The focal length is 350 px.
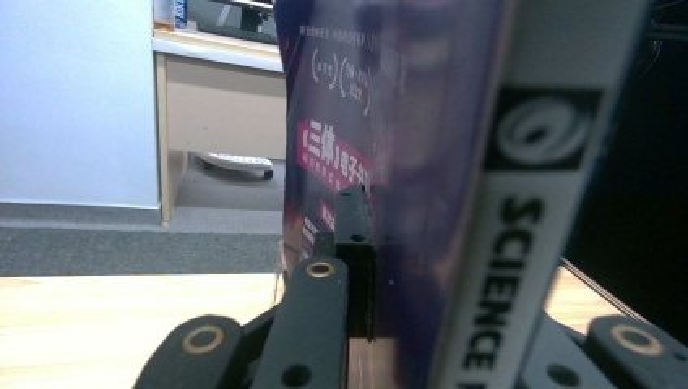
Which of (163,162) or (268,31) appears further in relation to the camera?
(268,31)

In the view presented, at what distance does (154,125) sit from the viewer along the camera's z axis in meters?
1.265

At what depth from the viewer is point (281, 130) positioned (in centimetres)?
142.0

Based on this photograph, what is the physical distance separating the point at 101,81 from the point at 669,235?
76.53 inches

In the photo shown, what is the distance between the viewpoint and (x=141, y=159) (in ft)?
4.303

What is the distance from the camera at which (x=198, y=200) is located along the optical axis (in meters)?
1.662

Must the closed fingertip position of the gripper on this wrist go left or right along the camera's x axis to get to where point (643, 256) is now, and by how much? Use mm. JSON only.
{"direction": "right", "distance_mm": 1038}

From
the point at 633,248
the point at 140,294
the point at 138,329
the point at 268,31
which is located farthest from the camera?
the point at 268,31

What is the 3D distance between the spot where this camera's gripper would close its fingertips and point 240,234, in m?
1.473

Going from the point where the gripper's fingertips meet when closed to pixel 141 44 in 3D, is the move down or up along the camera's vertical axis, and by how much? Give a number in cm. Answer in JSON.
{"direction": "up", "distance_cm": 49.7}

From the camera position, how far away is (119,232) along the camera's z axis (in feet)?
4.443

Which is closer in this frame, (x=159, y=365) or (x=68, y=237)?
(x=159, y=365)

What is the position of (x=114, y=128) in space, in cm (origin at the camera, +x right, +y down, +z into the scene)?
(-81.2, -23.3, 123.5)

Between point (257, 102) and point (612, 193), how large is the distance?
1390mm

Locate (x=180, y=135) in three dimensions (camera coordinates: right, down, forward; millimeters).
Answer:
(-619, -226, 1330)

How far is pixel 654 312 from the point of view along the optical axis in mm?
1180

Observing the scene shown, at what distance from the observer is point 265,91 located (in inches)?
52.37

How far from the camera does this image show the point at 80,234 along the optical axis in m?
1.298

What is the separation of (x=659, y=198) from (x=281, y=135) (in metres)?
1.369

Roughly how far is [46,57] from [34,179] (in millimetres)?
445

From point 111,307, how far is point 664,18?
1.616 metres

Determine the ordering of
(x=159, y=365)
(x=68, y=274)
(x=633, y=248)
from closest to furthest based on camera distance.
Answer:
(x=159, y=365) < (x=68, y=274) < (x=633, y=248)

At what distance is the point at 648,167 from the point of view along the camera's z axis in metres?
1.213

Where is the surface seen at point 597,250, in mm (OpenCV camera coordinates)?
(994, 218, 1370)

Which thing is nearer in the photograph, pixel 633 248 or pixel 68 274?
pixel 68 274

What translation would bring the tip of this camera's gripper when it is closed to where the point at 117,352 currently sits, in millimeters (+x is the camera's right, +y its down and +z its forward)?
(-198, 124, 177)

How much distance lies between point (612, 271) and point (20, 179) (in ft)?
7.180
